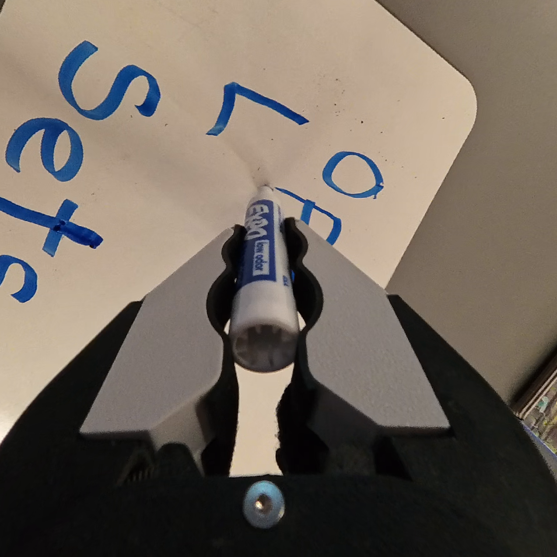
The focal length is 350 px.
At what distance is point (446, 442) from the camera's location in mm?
64

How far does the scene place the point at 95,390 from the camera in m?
0.071

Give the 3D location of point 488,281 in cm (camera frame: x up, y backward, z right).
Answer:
(-0.1, -25.1, 14.6)

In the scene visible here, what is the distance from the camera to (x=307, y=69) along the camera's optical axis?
0.176 meters

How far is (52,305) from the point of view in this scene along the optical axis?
17.3 centimetres

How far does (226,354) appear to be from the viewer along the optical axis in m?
0.080

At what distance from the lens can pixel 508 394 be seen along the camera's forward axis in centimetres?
28.8

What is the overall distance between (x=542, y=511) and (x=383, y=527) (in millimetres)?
26

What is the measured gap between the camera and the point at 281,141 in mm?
183

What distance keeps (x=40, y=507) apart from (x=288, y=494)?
0.123 feet

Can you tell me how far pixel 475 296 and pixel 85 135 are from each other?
0.257 m

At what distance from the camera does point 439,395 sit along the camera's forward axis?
72 mm

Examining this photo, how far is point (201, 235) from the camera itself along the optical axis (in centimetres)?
18.4

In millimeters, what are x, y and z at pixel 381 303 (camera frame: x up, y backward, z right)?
(-6, -94, 27)

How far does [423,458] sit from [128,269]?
6.23 inches

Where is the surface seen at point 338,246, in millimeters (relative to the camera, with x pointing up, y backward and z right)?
(20, -210, 35)
